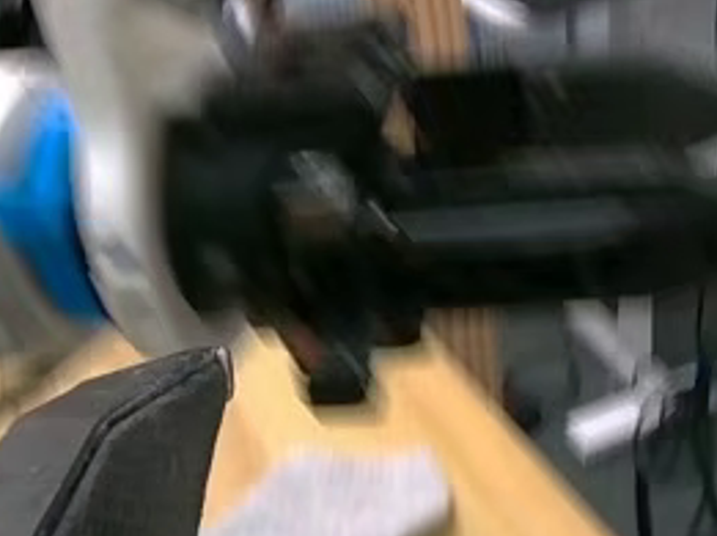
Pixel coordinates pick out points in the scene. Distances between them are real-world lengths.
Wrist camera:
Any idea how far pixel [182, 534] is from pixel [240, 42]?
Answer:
0.121 m.
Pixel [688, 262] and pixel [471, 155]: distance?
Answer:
0.053 m.
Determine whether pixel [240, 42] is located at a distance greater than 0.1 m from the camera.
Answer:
Yes.
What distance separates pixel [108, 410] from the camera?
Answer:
0.084 m.
